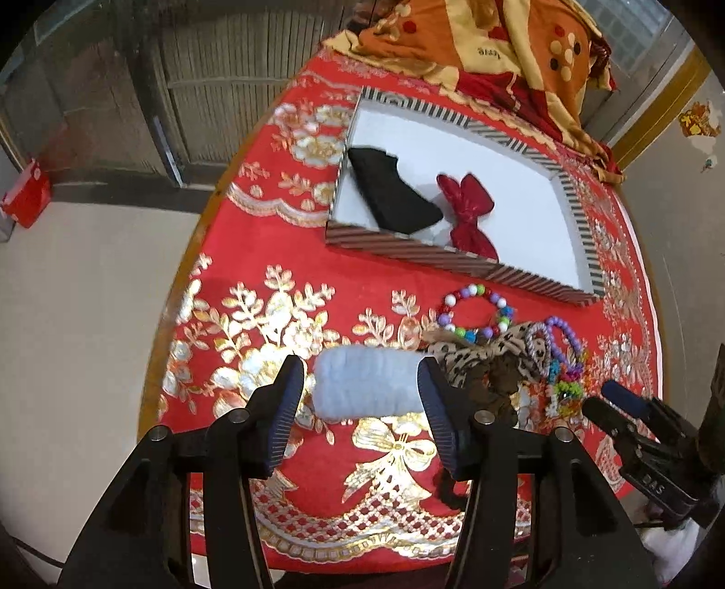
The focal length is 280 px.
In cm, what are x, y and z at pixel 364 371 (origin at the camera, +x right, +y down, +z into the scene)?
(0.1, 4.6, 16.6)

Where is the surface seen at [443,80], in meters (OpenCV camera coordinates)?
(0.148, -0.390, 0.387)

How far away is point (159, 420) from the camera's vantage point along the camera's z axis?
0.149m

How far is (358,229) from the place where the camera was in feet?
0.673

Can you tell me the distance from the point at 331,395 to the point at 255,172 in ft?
0.686

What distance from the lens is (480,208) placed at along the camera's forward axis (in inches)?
10.52

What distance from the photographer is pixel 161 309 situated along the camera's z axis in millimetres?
923

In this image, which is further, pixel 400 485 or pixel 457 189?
pixel 457 189

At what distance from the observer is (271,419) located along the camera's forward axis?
0.258 ft

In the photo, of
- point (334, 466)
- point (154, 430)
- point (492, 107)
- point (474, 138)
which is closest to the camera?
point (154, 430)

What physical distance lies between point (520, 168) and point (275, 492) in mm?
483

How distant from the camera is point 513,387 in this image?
20.3cm

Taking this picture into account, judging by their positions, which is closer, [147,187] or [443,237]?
[443,237]

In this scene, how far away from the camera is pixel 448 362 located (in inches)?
7.92

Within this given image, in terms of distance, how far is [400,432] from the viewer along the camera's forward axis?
0.631 feet

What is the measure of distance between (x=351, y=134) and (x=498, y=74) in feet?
1.462

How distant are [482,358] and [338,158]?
0.238m

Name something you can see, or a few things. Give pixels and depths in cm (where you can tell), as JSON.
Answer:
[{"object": "pale blue fluffy scrunchie", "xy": [368, 387], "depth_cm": 16.2}, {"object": "red box", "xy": [28, 195]}]
